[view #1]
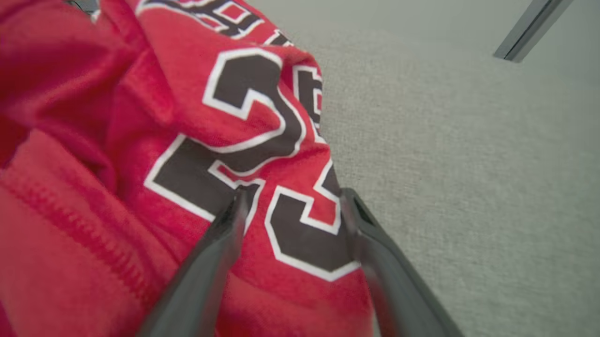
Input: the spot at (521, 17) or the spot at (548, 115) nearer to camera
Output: The spot at (548, 115).
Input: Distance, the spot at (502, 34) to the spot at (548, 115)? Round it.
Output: 0.49 m.
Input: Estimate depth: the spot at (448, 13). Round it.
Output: 0.48 m.
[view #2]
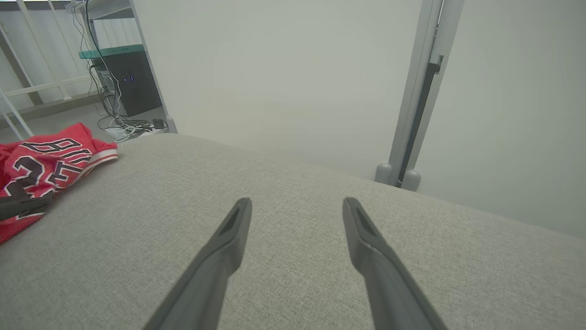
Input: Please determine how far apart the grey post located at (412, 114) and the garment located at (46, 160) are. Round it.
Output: 0.68 m.
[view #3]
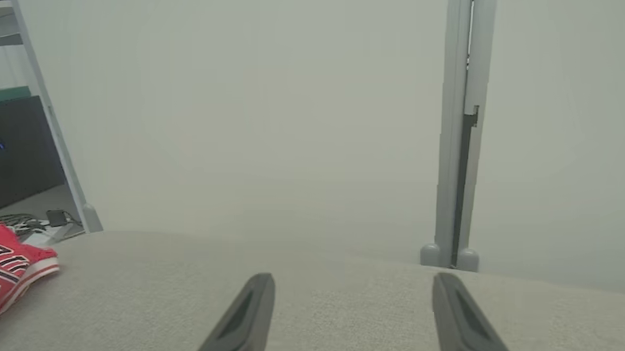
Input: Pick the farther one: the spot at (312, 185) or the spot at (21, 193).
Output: The spot at (21, 193).
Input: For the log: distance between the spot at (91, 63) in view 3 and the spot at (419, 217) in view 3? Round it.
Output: 0.84 m.
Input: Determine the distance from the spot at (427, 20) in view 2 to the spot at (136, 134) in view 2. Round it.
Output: 1.76 m.
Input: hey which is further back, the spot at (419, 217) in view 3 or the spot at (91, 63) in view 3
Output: The spot at (91, 63) in view 3.
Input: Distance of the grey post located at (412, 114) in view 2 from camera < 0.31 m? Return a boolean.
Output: False
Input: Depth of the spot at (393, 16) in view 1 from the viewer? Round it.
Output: 0.52 m.
